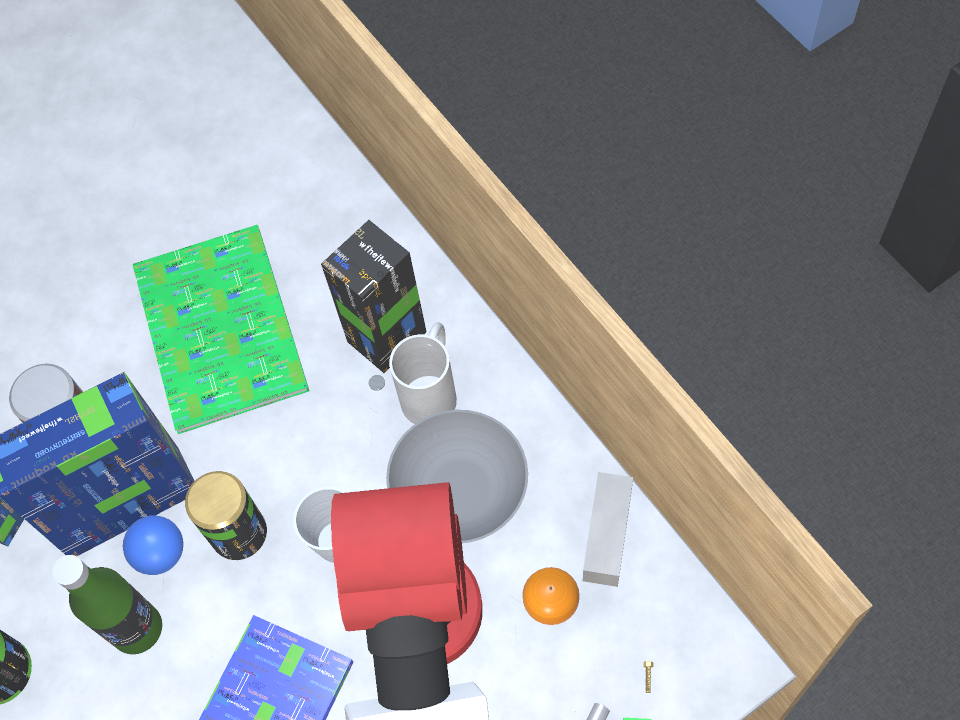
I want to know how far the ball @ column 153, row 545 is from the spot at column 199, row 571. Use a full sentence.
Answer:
The 3D distance between the ball @ column 153, row 545 and the spot at column 199, row 571 comes to 0.07 m.
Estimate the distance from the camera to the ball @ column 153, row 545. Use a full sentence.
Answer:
From the viewpoint of this photo, the ball @ column 153, row 545 is 1.51 m away.
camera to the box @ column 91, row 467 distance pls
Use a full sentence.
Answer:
The distance between the lens and the box @ column 91, row 467 is 1.42 m.
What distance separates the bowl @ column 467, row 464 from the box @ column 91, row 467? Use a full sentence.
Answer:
The direct distance between the bowl @ column 467, row 464 and the box @ column 91, row 467 works out to 0.42 m.
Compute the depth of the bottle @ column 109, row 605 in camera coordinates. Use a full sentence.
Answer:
The camera is separated from the bottle @ column 109, row 605 by 1.39 m.
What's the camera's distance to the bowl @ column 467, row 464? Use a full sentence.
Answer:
From the look of it, the bowl @ column 467, row 464 is 1.59 m from the camera.
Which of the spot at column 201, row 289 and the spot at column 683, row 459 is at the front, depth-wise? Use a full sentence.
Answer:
Out of the spot at column 201, row 289 and the spot at column 683, row 459, closest to the camera is the spot at column 683, row 459.
